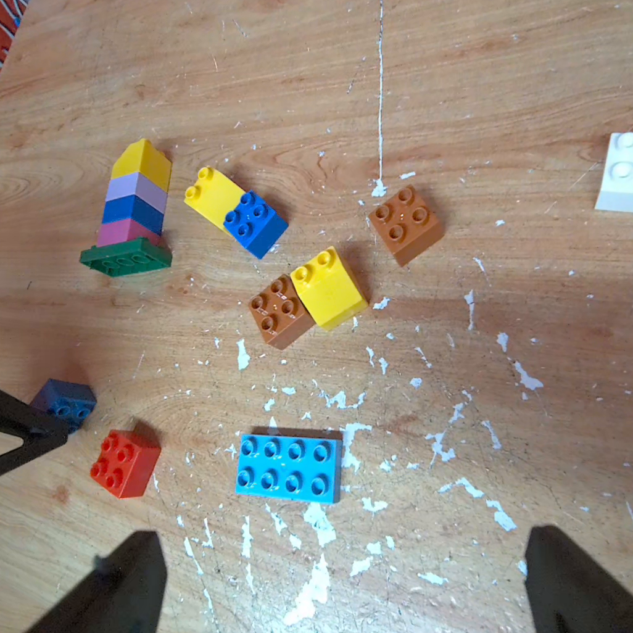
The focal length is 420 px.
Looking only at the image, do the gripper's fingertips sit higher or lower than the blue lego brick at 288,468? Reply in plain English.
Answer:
The gripper's fingertips are lower in the image.
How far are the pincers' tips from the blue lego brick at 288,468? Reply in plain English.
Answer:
From the end effector fingertips to the blue lego brick at 288,468 it is 15.3 cm.
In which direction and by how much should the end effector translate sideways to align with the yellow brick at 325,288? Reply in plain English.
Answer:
The lateral offset of the yellow brick at 325,288 from the gripper fingertips is 1.3 cm to the left.
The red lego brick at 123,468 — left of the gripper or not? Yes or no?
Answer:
Yes
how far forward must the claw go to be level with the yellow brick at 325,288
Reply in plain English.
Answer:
To be level with the yellow brick at 325,288, the gripper must still advance 16.6 cm.
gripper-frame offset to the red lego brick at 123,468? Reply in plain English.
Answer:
The hand-frame displacement from the fingertips to the red lego brick at 123,468 is 14.6 cm to the left, 11.9 cm down and 13.8 cm forward.
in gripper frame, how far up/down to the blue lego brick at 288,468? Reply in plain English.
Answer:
For the arm to point straight at the blue lego brick at 288,468, its up/down shift in the end effector's frame is 9.4 cm down.
